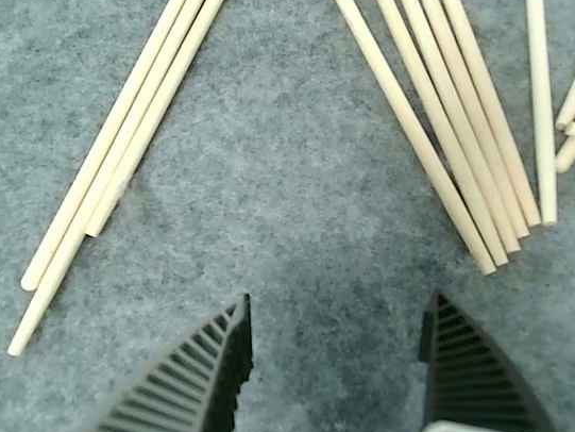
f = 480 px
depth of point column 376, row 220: 15 cm.
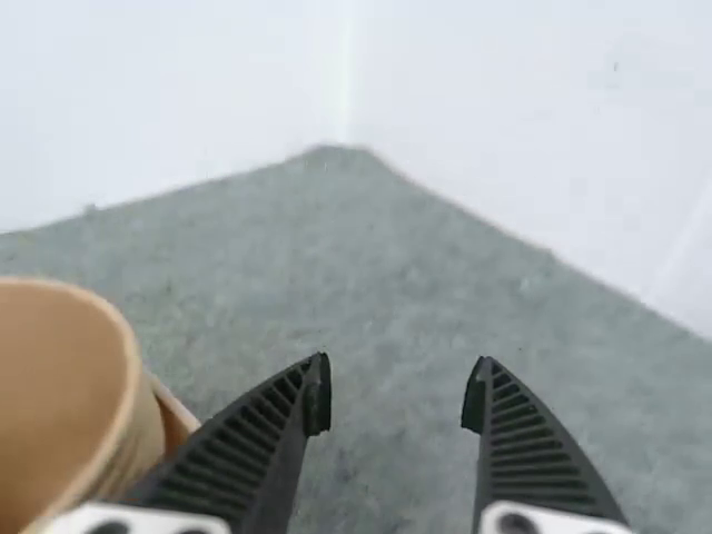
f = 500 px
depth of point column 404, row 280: 38 cm.
